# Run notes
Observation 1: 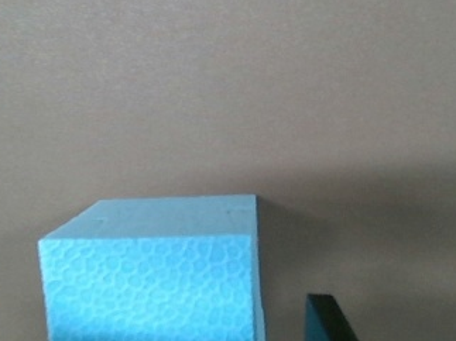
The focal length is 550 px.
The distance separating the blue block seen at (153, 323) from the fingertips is 2.2cm.
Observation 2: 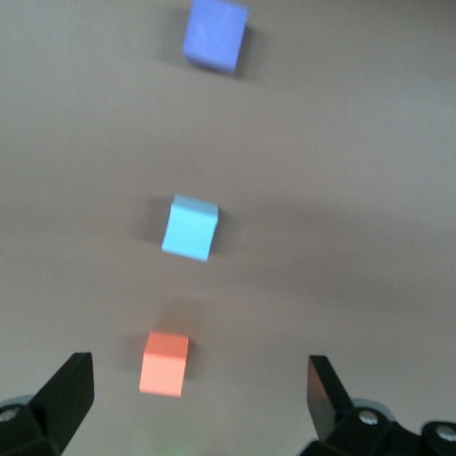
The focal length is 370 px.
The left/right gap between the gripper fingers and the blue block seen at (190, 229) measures 3.4cm to the left.
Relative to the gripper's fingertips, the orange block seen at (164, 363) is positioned 7.6cm to the left, 17.1cm down and 34.0cm forward.
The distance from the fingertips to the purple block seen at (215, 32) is 36.2cm.
